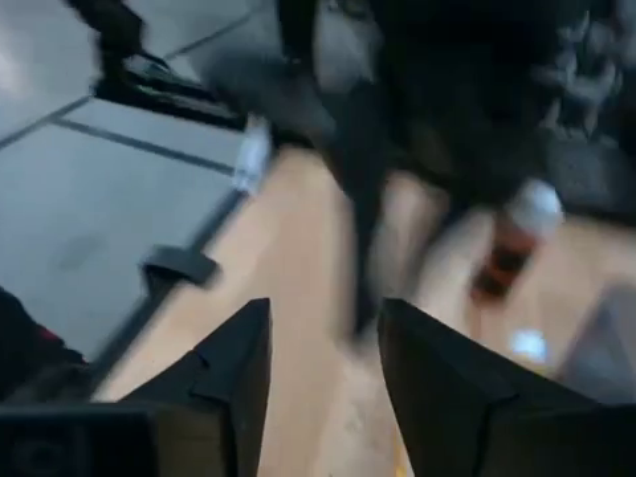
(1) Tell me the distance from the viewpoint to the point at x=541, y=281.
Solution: Roughly 38.4 centimeters.
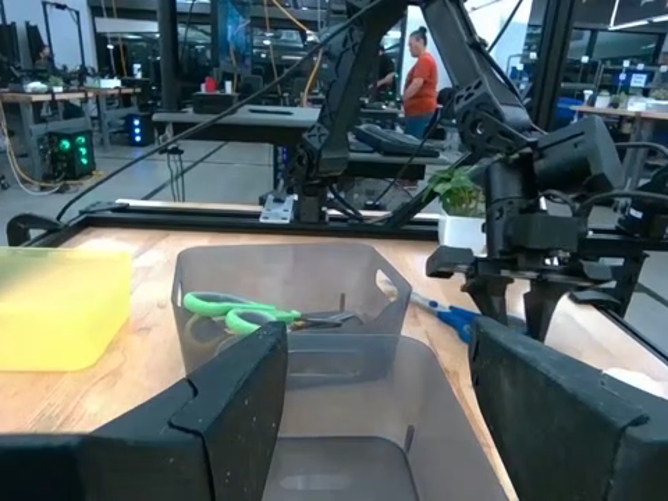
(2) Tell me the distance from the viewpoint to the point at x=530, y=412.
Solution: Roughly 7.8 centimeters.
